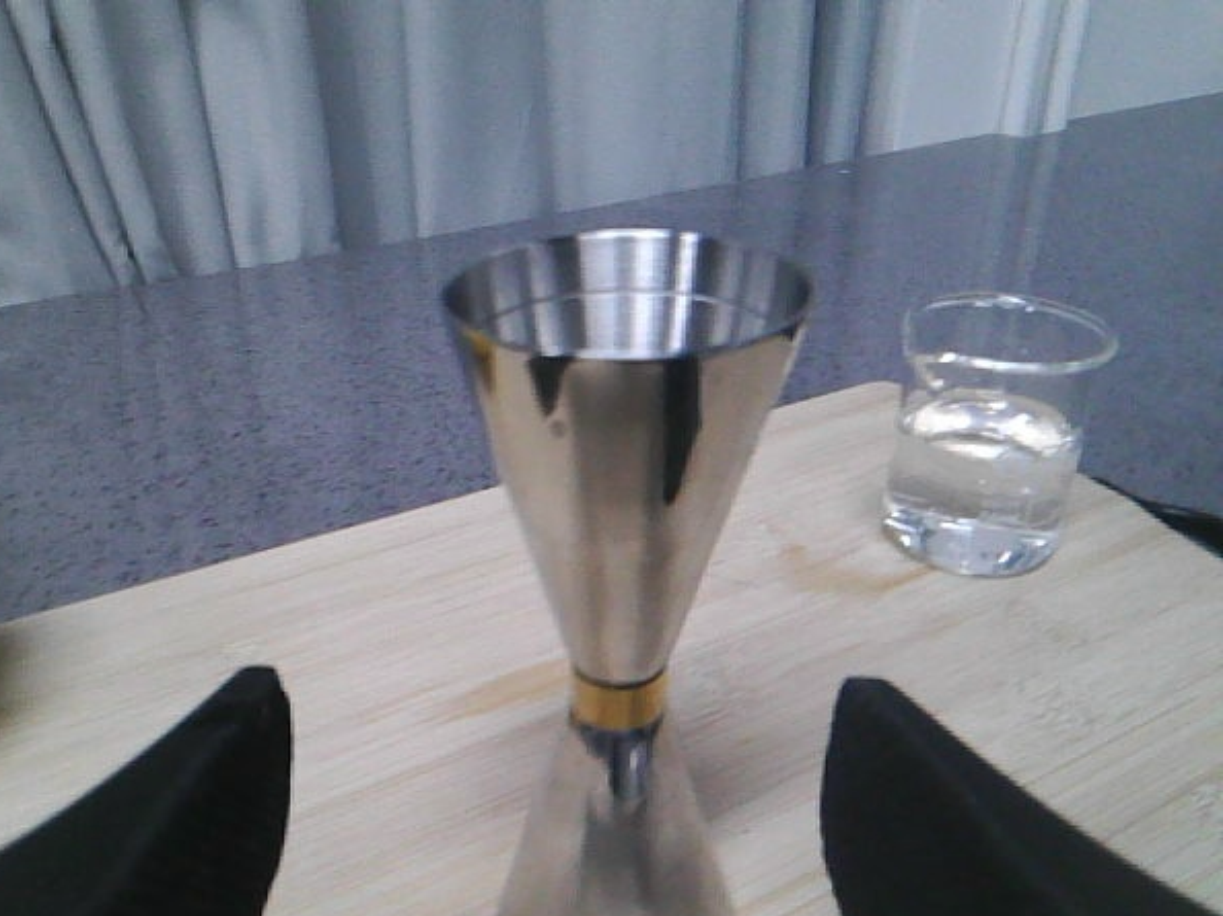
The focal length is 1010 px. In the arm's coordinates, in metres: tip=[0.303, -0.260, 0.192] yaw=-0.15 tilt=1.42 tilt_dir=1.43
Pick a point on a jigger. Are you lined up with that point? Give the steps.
Jigger: at (626, 427)
Where the gripper would land if it went straight down: below the picture
Error right in the picture ≈ 0.006 m
Error up in the picture ≈ 0.013 m
Picture right, in the arm's axes = (cos(yaw), sin(yaw)) = (cos(-0.15), sin(-0.15)) = (0.989, -0.149)
Picture up, in the arm's axes = (-sin(yaw), cos(yaw)) = (0.149, 0.989)
Move = error right * picture right + error up * picture up = 0.006 * (0.989, -0.149) + 0.013 * (0.149, 0.989) = (0.008, 0.012) m
New position = tip + move = (0.303, -0.260) + (0.008, 0.012) = (0.311, -0.248) m
Distance to move = sqrt(0.008^2 + 0.012^2) = 0.014 m
Lined up (within 0.02 m)? 0.014 < 0.02, so yes
